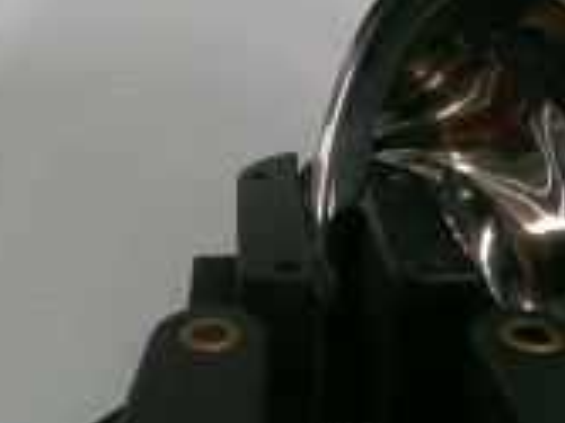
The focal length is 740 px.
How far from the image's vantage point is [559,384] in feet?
0.219

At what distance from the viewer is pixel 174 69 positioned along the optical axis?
0.190 meters

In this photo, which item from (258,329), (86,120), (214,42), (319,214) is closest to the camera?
(258,329)

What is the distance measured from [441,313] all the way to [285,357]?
17 millimetres

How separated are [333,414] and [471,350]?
2.4 cm

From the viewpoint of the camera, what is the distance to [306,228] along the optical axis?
9.4cm

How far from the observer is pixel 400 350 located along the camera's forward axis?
0.080 metres

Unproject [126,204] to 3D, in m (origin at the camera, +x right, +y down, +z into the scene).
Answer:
(-0.037, -0.002, 0.173)

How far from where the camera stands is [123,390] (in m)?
0.161

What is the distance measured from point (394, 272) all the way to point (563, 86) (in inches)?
4.95

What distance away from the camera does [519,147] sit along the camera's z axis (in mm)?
188

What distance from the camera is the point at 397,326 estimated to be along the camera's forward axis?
7.9 cm

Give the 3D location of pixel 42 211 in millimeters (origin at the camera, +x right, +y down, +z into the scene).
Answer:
(-54, 0, 163)

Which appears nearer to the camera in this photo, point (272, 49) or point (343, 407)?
point (343, 407)

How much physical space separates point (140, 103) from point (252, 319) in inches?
4.66

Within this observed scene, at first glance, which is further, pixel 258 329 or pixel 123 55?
pixel 123 55

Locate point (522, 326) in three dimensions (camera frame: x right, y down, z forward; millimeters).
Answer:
(24, 12, 75)

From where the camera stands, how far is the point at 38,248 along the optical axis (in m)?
0.160

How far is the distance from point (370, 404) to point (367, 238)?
2.0 centimetres

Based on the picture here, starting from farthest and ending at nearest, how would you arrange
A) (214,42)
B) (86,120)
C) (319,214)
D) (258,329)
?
(214,42) → (86,120) → (319,214) → (258,329)

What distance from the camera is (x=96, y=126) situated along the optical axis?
0.175m

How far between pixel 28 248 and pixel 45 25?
56mm

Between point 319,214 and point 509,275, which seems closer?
point 319,214
